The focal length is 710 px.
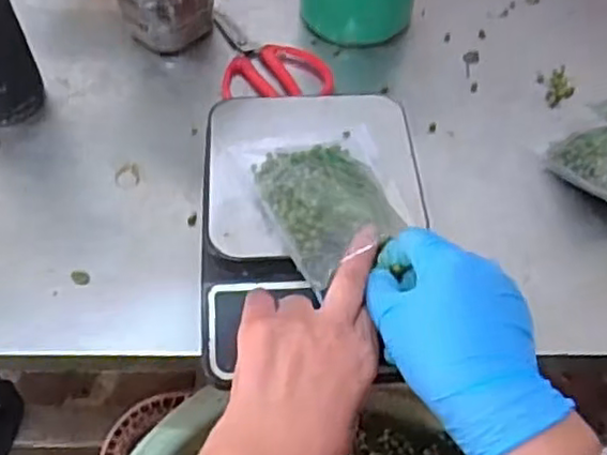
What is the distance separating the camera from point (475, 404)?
1.120ft

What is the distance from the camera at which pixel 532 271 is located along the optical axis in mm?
519

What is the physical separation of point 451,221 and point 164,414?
275 mm

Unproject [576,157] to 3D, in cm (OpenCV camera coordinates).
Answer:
(20.7, -5.3, 53.9)

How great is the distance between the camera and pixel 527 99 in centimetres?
61.1

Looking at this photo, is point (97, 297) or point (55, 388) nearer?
point (97, 297)

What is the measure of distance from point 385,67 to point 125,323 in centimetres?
32.2

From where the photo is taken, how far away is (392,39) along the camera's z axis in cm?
66.1

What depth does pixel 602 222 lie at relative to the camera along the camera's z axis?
540 mm

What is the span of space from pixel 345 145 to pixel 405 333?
17.7 centimetres

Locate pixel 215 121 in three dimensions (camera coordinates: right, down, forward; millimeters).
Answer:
(-66, -79, 527)

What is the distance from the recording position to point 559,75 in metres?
0.627

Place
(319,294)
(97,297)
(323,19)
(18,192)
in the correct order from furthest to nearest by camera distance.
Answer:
1. (323,19)
2. (18,192)
3. (97,297)
4. (319,294)

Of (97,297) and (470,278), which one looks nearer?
(470,278)

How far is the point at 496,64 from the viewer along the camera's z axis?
63.8 cm

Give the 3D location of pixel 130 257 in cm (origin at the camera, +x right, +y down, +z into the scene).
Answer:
(-12.6, 2.1, 52.0)

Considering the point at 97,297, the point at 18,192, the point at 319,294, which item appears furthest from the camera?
the point at 18,192

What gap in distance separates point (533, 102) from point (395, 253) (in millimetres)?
272

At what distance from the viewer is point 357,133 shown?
513mm

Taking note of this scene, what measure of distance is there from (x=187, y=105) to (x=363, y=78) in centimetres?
15.7

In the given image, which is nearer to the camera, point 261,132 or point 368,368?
point 368,368

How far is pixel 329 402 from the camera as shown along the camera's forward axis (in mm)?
360

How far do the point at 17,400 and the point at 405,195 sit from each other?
1.456ft
